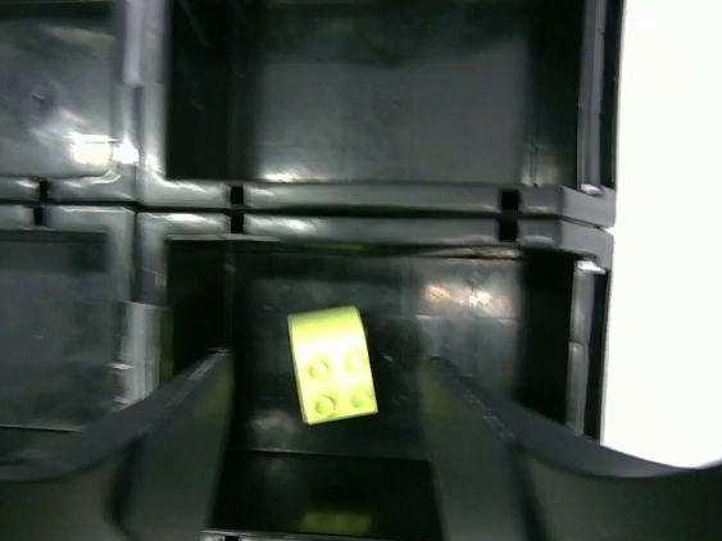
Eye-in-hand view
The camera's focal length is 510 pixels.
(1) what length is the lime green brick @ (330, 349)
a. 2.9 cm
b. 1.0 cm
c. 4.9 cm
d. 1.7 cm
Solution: c.
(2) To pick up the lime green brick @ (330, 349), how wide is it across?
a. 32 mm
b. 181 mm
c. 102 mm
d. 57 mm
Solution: a.
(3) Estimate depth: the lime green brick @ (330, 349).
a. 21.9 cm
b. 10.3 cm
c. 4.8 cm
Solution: a.
